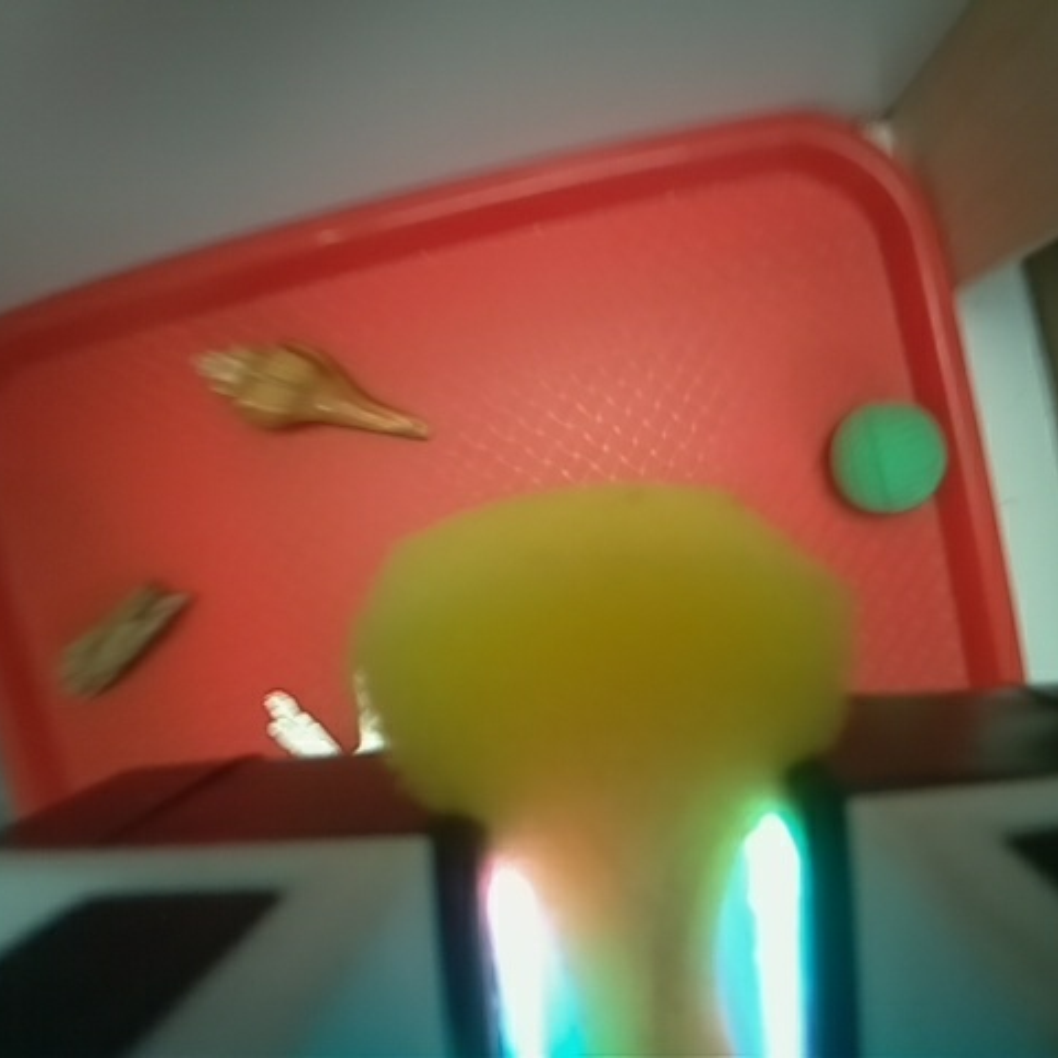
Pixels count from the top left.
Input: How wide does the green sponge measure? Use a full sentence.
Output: The real-world width of the green sponge is close to 4.0 cm.
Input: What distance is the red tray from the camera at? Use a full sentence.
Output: The image puts the red tray at a depth of 28.2 cm.
